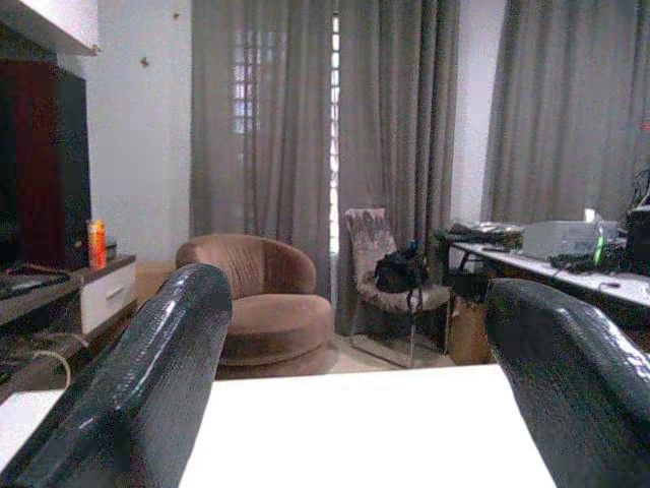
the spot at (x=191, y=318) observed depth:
77 mm
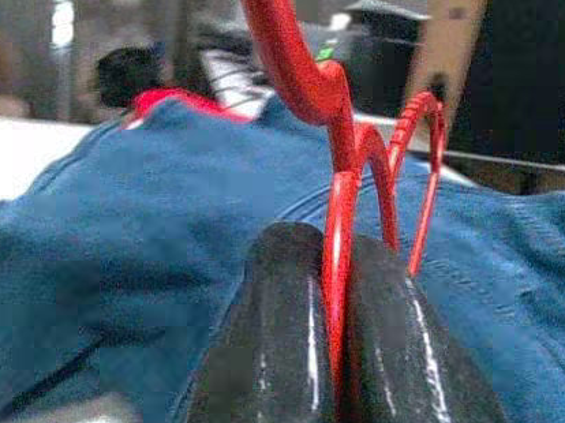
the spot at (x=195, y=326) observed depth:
235 mm
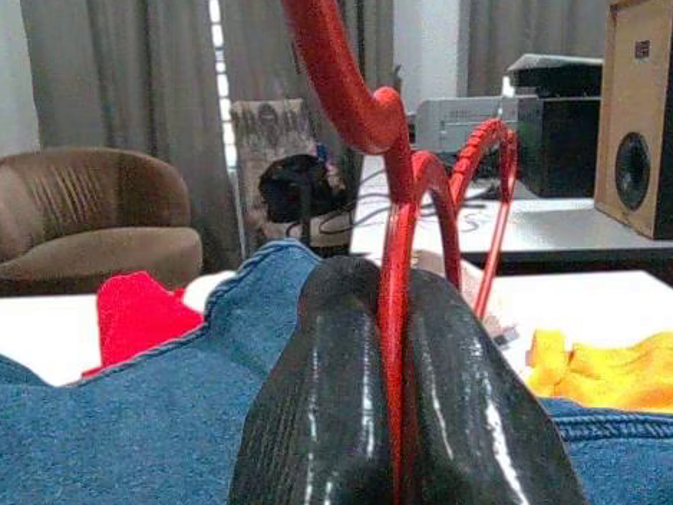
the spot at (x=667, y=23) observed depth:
757 mm
